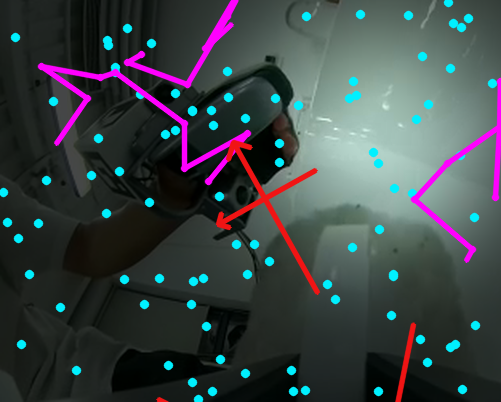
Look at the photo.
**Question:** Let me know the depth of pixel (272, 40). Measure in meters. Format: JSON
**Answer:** {"answer_m": 2.39}

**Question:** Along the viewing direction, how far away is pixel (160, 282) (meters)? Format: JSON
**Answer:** {"answer_m": 2.81}

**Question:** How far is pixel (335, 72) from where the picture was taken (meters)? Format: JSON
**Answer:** {"answer_m": 0.37}

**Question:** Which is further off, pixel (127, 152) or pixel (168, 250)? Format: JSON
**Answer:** {"answer": "pixel (168, 250)"}

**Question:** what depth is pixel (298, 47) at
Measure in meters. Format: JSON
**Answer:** {"answer_m": 2.36}

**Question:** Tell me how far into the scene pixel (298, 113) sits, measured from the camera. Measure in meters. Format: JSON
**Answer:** {"answer_m": 2.61}

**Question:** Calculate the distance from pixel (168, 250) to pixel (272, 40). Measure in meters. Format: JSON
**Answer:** {"answer_m": 2.64}

